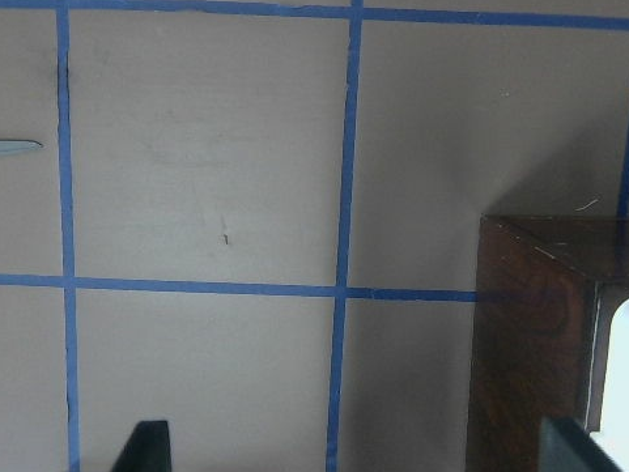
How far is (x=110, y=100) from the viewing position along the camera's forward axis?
50.1 cm

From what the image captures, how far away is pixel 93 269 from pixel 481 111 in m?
0.363

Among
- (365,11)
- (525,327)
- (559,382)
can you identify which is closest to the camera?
(559,382)

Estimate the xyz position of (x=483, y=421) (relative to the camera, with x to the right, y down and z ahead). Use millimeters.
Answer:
(143, 157, 520)

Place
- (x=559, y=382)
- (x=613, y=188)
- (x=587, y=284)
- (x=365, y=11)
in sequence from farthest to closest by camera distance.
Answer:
(x=613, y=188) > (x=365, y=11) > (x=559, y=382) > (x=587, y=284)

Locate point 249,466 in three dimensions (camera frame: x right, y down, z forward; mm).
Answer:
(-62, 216, 576)

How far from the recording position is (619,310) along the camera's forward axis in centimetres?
32.7

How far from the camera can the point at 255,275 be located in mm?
536

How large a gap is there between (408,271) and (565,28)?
24.1 cm

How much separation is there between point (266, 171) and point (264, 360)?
172mm

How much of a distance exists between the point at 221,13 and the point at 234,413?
35.5 centimetres

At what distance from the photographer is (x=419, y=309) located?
545mm

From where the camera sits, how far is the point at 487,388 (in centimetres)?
51.2

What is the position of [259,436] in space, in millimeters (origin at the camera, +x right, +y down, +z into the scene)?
(-51, 186, 570)

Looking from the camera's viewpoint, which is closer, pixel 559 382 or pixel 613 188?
pixel 559 382

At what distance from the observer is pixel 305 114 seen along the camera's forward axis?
1.661 ft

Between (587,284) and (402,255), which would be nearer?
(587,284)

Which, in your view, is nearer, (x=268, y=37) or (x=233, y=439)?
(x=268, y=37)

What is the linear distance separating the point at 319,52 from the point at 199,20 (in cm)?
10.2

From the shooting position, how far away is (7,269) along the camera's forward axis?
532 mm

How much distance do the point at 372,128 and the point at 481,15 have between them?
0.420 ft

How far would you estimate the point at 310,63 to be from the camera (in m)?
0.497

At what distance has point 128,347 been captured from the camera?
1.800ft
